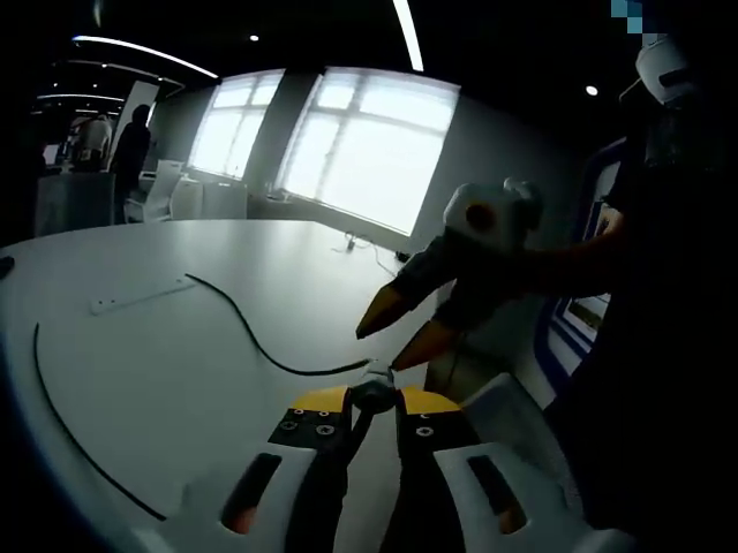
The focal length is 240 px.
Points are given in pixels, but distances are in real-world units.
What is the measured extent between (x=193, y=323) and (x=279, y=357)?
7.46 inches

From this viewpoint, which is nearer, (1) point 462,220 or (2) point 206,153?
(1) point 462,220

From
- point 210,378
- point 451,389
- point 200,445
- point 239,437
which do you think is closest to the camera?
point 200,445

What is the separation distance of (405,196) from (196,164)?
13.088ft

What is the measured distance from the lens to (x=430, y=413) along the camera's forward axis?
8.2 cm

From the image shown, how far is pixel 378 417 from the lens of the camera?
1.137 feet

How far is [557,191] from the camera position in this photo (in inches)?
70.99

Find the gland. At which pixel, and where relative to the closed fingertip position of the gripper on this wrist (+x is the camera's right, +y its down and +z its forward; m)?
[371,391], offset (-0.004, -0.007, -0.010)

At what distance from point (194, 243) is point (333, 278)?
0.56 meters

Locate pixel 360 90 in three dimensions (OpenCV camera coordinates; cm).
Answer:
(-15.7, -230.2, 231.7)

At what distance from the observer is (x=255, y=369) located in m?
0.35

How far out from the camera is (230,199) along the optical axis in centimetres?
164.3

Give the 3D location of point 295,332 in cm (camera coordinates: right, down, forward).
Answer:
(-16.5, 11.2, 49.4)

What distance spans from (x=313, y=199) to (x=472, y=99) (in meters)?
2.12

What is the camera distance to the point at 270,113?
2.67 meters

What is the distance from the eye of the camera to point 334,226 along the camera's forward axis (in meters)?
2.62

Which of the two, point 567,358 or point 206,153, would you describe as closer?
point 567,358

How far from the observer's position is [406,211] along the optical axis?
242.8 cm
